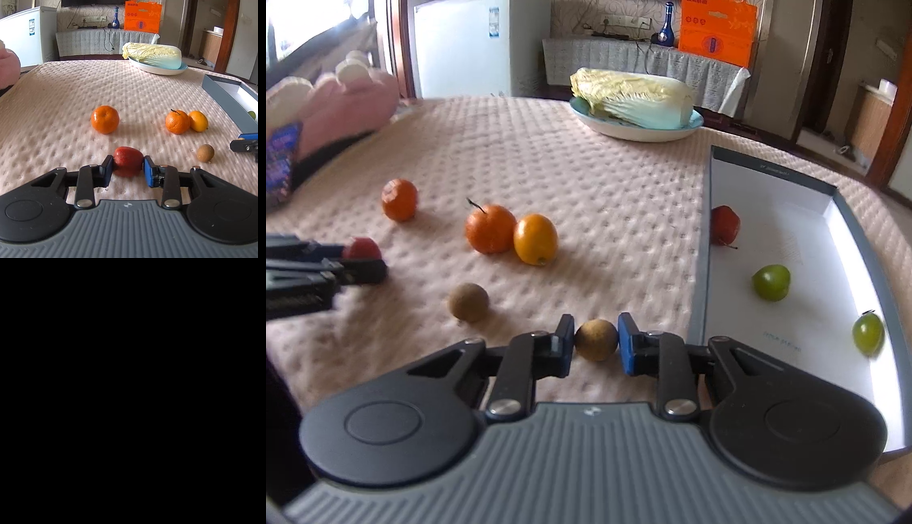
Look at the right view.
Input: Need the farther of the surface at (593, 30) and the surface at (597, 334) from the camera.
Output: The surface at (593, 30).
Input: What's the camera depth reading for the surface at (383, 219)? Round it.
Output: 10 inches.
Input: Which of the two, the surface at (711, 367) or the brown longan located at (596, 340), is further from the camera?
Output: The brown longan located at (596, 340).
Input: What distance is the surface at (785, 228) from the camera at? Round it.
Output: 10 inches.
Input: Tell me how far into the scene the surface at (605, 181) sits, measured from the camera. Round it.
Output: 12 inches.
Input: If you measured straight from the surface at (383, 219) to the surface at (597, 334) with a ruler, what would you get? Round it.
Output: 10 inches.
